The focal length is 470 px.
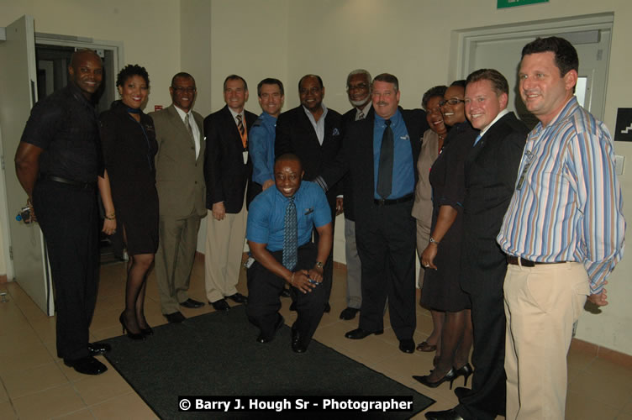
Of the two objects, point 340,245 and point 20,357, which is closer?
point 20,357

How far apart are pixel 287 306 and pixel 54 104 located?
2337mm

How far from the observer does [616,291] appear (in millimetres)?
3150

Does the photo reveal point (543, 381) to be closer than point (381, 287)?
Yes

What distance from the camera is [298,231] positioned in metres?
3.20

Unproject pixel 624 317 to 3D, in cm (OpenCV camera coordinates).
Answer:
(204, 71, 314)

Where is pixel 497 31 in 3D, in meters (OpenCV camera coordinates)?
(1.43, -1.41, 3.74)

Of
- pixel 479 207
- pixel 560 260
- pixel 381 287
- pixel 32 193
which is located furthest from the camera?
pixel 381 287

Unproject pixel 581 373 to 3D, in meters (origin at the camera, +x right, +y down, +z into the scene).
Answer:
(1.71, 1.05, 3.04)

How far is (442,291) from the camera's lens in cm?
263

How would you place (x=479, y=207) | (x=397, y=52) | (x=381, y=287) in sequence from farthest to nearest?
(x=397, y=52) → (x=381, y=287) → (x=479, y=207)

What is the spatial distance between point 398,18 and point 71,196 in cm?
314

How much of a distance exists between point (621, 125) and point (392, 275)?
175 cm

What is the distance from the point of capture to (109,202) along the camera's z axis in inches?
117

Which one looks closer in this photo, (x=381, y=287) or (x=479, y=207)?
(x=479, y=207)

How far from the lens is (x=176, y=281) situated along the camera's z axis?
386cm

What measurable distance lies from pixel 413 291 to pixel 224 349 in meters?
1.34

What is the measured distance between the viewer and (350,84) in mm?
3684

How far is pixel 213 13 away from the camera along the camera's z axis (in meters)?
4.80

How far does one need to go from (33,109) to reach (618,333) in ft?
12.7

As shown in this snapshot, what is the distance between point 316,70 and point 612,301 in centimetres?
350

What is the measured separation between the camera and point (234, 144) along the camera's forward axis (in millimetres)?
3750

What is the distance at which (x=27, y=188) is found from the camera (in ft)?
8.70
